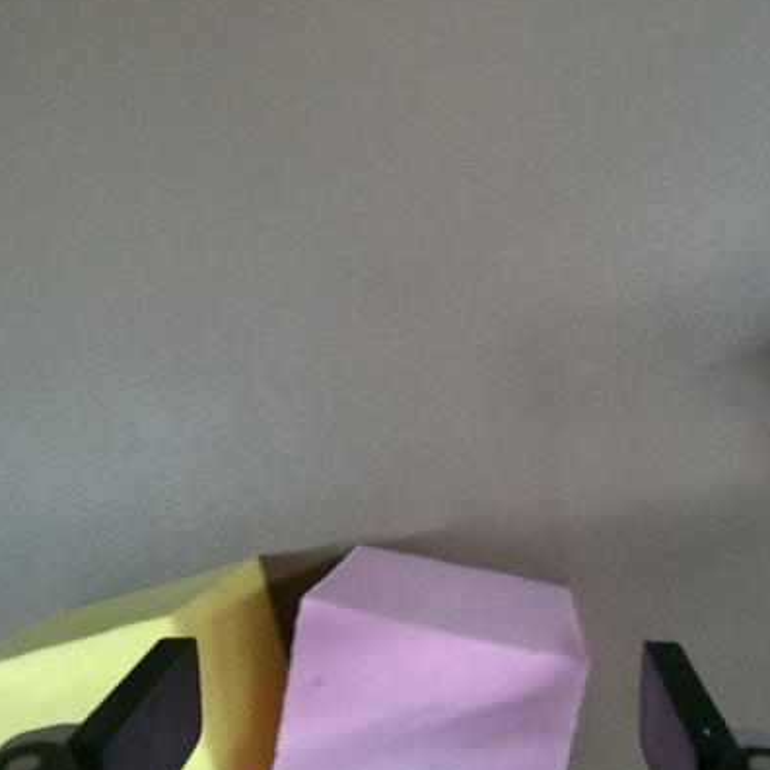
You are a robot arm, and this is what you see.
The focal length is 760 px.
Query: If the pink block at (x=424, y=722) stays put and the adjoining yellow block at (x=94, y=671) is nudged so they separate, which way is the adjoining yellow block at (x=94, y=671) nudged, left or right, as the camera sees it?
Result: Left.
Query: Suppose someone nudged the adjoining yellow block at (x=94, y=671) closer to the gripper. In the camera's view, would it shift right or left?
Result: Right.
